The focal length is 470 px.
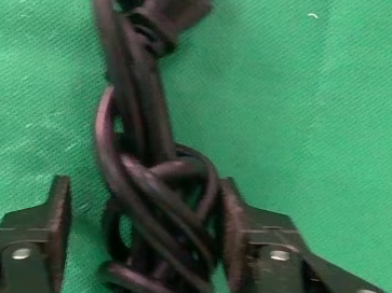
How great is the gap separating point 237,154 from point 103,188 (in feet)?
0.18

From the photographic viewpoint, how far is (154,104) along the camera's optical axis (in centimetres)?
14.9

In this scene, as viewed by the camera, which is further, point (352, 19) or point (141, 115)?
point (352, 19)

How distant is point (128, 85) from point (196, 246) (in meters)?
0.06

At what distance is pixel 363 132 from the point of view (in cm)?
20.0

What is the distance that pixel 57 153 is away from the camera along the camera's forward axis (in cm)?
17.1

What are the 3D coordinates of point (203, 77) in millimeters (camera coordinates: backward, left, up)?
(-184, -2, 26)

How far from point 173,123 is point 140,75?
1.54 inches

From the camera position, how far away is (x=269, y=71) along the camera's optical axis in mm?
190

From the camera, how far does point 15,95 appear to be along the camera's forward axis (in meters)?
0.17

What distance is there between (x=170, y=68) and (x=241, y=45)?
0.03 metres

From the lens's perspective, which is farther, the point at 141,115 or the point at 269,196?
the point at 269,196

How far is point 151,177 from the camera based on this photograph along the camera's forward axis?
14.3cm

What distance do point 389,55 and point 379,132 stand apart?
0.100 feet

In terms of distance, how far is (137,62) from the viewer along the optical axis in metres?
0.15

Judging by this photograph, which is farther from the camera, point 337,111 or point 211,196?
point 337,111

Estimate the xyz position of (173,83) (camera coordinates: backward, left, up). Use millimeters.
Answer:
(-182, 9, 24)

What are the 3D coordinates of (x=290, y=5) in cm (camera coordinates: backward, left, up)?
(-19.1, -3.4, 5.3)

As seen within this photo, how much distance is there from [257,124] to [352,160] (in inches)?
1.65

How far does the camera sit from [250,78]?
18.8 centimetres

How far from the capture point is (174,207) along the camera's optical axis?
145 millimetres
